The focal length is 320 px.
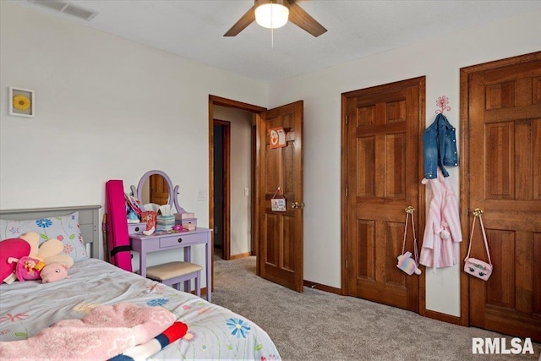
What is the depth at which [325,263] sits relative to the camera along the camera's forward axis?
3.67 meters

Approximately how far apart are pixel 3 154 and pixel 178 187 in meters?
1.42

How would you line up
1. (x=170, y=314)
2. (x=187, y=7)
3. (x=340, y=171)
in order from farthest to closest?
(x=340, y=171) → (x=187, y=7) → (x=170, y=314)

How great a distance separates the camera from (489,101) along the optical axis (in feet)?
8.66

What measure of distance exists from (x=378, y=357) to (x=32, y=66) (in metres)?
3.28

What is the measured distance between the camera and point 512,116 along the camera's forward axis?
2.54 metres

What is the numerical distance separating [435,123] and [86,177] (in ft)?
9.87

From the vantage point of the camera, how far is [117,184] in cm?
274

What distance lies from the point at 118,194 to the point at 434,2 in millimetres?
2852

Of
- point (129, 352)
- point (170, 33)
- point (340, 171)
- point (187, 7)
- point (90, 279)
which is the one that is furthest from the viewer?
point (340, 171)

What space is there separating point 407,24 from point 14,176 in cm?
324

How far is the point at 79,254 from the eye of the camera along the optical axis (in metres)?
2.31

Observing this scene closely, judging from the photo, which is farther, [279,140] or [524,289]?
[279,140]

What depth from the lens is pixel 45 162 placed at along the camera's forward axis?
97.5 inches

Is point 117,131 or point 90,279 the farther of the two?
point 117,131

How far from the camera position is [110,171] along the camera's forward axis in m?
2.83

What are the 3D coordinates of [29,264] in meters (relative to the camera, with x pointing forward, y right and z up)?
(1.89, -1.41, -0.49)

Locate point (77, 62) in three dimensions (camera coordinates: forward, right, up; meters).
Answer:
(2.67, -1.59, 0.97)

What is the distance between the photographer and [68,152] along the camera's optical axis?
2.60 meters

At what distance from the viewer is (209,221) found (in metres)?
3.61

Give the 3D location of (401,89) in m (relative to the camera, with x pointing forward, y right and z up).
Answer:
(3.12, 1.26, 0.88)

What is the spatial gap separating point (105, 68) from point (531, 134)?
3500mm

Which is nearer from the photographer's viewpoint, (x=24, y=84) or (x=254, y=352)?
(x=254, y=352)
